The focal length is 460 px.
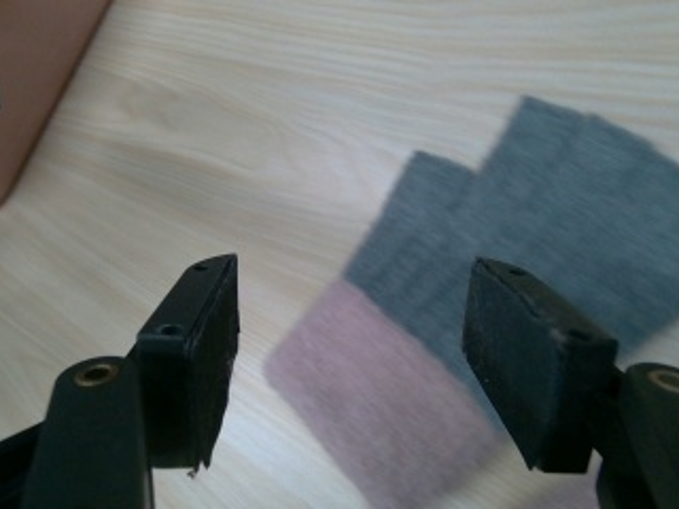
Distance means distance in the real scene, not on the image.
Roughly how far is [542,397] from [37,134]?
0.375 meters

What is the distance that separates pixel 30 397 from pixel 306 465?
183 mm

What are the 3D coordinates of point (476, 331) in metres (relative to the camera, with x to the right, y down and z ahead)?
(0.029, 0.016, 0.099)

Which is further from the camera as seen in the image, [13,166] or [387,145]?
[13,166]

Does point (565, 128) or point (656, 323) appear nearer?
point (656, 323)

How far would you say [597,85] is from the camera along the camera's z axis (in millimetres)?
189

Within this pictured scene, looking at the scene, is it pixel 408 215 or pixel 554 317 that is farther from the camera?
pixel 408 215

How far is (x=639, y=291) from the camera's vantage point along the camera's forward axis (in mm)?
156

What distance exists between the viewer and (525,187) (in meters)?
0.179

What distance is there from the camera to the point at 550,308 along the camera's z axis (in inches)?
3.08

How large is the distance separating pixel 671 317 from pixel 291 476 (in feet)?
0.486

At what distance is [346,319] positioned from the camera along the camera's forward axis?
180 millimetres

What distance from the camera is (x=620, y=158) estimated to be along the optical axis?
0.549 ft

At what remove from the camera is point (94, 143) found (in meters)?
0.305

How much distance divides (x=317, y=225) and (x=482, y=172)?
0.252 feet

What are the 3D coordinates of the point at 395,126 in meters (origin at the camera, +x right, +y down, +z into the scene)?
(0.026, -0.060, 0.219)

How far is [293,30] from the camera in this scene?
10.33 inches
